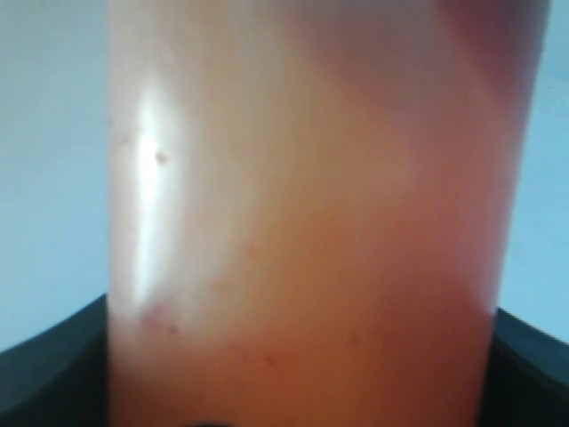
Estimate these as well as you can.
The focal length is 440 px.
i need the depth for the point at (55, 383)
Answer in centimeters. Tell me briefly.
Close to 6.7 cm.
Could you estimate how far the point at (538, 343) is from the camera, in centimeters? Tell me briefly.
Estimated at 7.9 cm.
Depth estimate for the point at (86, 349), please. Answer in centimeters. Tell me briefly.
Looks like 7.5 cm.
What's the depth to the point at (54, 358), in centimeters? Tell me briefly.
Roughly 7.2 cm.
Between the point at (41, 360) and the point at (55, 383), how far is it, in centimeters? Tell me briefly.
Approximately 0.6 cm.
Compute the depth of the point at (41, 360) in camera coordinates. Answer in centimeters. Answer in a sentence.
I'd say 7.1 cm.
